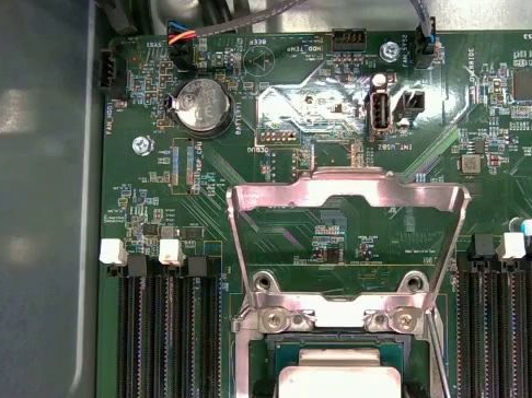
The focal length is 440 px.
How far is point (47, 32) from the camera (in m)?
0.138
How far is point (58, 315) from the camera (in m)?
0.144
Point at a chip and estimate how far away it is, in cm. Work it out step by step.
Pixel: (529, 82)
Opposite edges: (528, 70), (528, 101)
Apparent size = 101 − 70 = 31 px
True size ≈ 1.2 cm
Depth = focal length × true size / apparent size = 440 × 1.2 / 31 = 17.0 cm
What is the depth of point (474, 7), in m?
0.179
